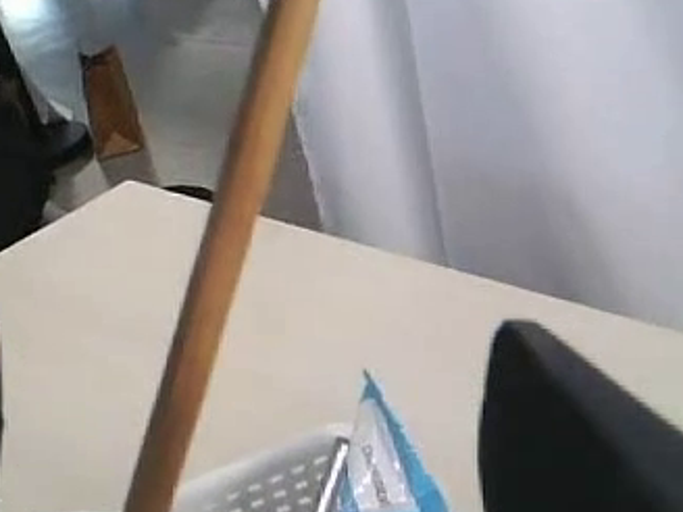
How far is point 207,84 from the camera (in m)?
2.771

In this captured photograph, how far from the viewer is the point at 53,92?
2.823 meters

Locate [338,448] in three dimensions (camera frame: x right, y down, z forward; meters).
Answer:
(-0.002, 0.076, 0.427)

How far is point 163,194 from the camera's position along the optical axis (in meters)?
0.888

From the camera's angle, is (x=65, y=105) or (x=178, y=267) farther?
(x=65, y=105)

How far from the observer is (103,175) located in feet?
8.102

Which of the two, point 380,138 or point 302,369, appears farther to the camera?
point 380,138

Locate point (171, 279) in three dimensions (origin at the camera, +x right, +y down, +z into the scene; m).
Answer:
(-0.125, 0.018, 0.759)

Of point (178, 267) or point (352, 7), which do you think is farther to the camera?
point (352, 7)

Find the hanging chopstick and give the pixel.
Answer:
[269,65]

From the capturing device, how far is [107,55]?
2.428m

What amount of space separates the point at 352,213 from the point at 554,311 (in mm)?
430

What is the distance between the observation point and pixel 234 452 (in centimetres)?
58.9

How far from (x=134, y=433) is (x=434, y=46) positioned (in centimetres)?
49.9

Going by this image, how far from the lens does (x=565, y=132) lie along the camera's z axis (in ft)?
3.003

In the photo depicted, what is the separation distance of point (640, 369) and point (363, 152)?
0.474 metres

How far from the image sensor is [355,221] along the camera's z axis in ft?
3.499

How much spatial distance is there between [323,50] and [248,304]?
0.354 meters
